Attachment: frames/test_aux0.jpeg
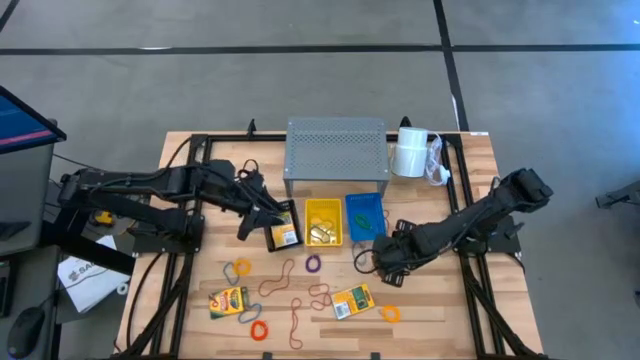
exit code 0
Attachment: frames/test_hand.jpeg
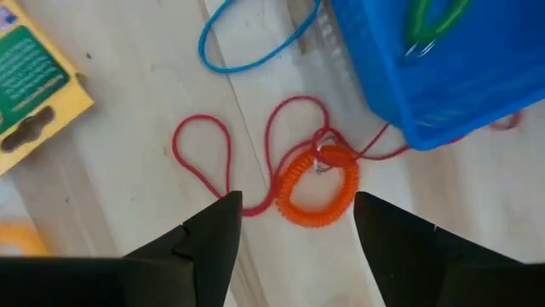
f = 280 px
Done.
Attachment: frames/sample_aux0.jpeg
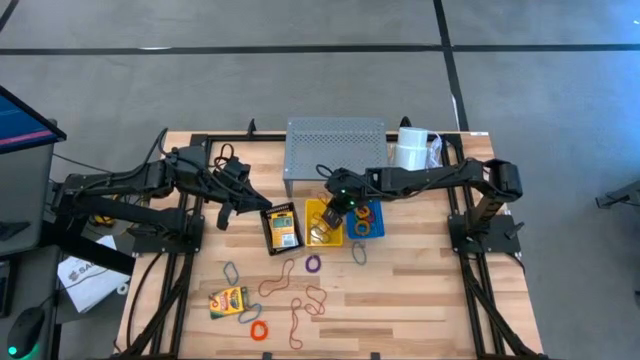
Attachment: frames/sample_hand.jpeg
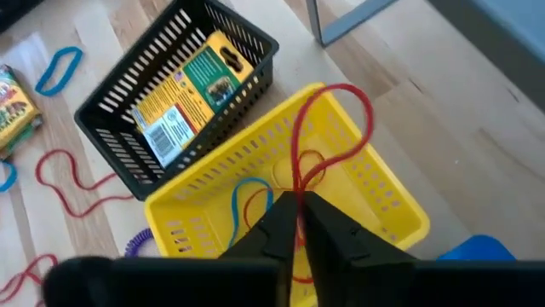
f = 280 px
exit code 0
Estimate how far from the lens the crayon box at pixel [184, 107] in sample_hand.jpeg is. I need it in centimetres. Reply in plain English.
Its depth is about 24.6 cm.

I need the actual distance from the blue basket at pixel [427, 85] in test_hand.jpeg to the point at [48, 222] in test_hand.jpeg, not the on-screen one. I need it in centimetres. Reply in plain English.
Estimated: 23.8 cm.

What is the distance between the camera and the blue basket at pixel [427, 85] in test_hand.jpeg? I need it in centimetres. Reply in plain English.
16.7 cm from the camera.

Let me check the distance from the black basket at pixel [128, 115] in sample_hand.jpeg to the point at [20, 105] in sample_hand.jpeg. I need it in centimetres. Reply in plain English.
It's about 16.9 cm.

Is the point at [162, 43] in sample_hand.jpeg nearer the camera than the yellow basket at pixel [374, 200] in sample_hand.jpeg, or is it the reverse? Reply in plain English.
It looks like the yellow basket at pixel [374, 200] in sample_hand.jpeg is nearer.

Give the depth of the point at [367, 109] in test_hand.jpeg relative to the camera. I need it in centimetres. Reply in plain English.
Somewhere near 16.9 cm.

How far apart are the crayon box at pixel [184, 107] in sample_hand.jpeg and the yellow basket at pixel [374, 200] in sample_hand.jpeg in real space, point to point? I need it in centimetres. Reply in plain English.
It's about 17.6 cm.

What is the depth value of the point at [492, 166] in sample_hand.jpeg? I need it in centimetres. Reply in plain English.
Depth: 19.7 cm.

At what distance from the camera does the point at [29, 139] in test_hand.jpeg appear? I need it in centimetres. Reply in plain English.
13.9 cm, roughly.

